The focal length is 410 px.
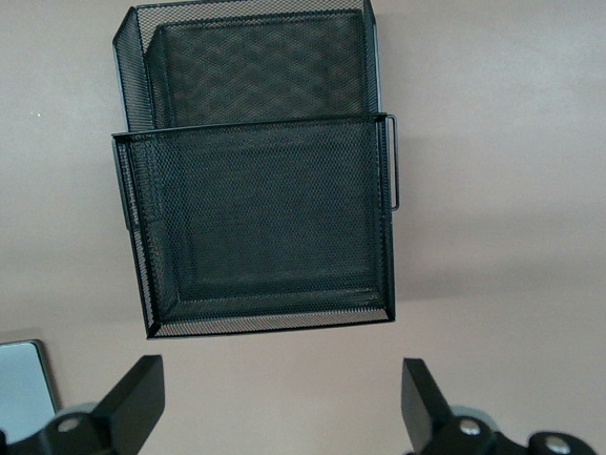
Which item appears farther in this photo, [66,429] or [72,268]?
[72,268]

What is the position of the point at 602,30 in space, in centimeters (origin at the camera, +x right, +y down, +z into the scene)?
(36.5, -23.9, 47.7)

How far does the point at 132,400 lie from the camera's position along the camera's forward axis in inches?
4.96

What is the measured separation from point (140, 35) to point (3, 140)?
0.245 m

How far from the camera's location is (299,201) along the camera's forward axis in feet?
1.714

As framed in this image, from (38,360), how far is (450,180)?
23.98 inches

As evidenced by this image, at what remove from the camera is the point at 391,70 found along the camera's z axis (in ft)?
1.614

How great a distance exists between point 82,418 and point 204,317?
12.54 inches

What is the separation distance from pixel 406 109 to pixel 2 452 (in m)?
0.490

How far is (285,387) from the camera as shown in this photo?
57.9cm

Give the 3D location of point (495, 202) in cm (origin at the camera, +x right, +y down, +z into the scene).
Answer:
(25.1, -3.3, 52.1)

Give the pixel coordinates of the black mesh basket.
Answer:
(258,219)

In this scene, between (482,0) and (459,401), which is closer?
(482,0)

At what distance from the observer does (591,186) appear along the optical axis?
515mm

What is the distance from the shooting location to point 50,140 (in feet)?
1.690

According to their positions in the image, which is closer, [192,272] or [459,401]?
[192,272]

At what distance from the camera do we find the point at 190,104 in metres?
0.503

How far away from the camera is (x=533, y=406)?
1.900ft
